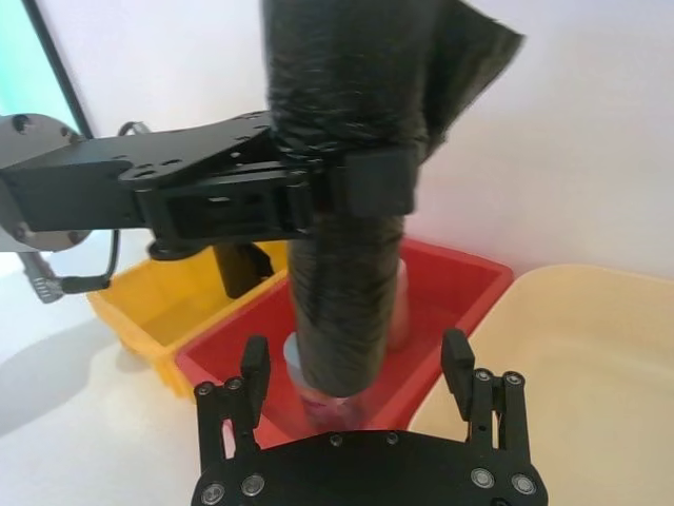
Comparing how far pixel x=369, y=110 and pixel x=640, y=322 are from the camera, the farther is pixel x=640, y=322.
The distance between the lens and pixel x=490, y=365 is 0.318m.
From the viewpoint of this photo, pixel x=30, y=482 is 0.337m away.
